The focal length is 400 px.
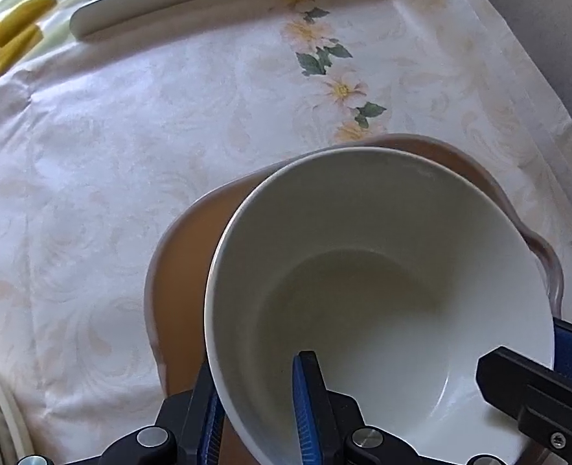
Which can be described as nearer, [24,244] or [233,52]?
[24,244]

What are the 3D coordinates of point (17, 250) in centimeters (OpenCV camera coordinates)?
(-15.9, 0.8, 19.7)

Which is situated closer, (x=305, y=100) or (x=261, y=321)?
(x=261, y=321)

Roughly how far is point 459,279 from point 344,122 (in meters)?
0.12

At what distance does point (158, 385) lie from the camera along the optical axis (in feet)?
0.56

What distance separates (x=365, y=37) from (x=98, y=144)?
182mm

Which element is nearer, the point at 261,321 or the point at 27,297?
the point at 261,321

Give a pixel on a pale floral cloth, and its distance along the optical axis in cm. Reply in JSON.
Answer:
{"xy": [105, 176], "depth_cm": 21.1}

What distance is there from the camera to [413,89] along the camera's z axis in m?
0.22

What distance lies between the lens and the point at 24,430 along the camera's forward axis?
0.489ft

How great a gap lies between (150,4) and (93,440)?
0.918 feet

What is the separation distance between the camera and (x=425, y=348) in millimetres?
124

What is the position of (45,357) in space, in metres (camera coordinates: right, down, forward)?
(-0.128, 0.065, 0.175)

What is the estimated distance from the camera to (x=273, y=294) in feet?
0.39

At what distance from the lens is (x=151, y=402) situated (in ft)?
0.55

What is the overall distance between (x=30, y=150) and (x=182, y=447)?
0.23 meters

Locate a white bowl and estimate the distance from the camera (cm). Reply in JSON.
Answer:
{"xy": [383, 306], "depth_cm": 12.7}

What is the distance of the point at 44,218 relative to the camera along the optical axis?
20.4cm

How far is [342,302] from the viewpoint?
0.13 m
